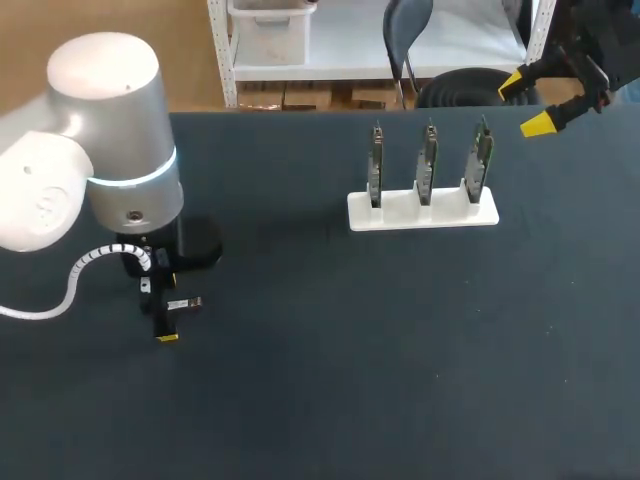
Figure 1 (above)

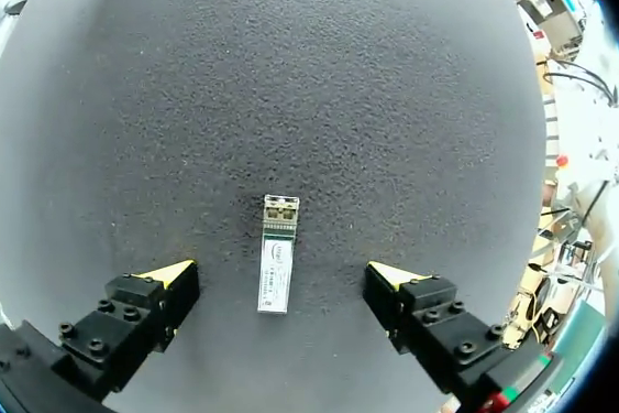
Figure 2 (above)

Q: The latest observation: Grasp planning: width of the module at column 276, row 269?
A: 1.3 centimeters
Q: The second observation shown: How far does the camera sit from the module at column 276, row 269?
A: 9.3 centimeters
